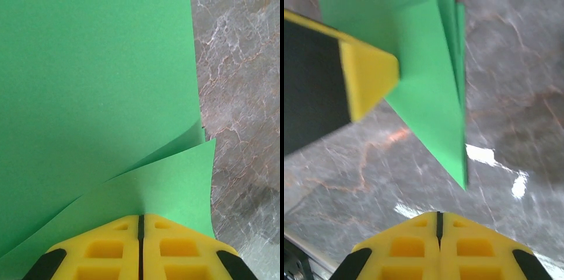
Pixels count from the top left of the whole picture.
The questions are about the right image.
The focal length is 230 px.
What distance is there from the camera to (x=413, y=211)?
16.2cm

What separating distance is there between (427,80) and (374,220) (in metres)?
0.133

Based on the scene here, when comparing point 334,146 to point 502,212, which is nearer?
point 502,212

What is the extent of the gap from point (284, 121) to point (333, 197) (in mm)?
150

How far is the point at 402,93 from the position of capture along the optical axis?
132 mm

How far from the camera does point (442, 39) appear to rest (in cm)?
10.6

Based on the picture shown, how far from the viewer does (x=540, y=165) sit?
10.0 centimetres

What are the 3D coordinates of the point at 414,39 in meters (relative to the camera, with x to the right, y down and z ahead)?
(-0.005, -0.050, 0.115)

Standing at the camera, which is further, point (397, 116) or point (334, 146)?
point (334, 146)

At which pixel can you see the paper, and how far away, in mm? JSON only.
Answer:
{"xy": [428, 87], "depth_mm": 120}

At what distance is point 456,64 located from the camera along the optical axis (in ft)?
0.349

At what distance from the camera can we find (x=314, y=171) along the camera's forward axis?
229mm

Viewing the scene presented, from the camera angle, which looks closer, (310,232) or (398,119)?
(398,119)

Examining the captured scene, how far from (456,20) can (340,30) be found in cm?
8.0

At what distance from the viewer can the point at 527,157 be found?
0.102 metres

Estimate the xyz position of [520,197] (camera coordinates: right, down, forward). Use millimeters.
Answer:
(48, 29, 111)

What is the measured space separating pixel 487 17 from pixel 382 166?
0.116 meters

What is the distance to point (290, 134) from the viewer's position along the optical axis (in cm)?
9.4
